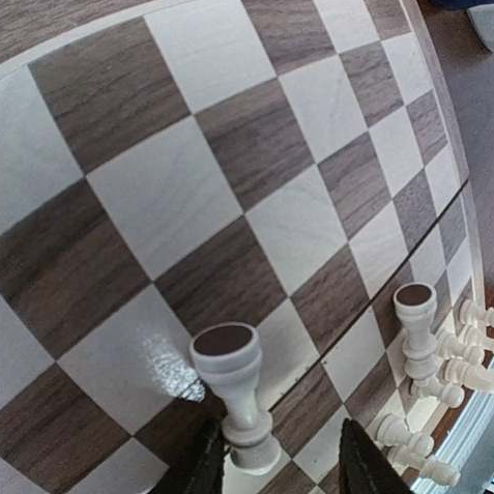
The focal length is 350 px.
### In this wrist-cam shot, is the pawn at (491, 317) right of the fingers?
yes

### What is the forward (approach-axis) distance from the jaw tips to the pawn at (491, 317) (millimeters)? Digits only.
86

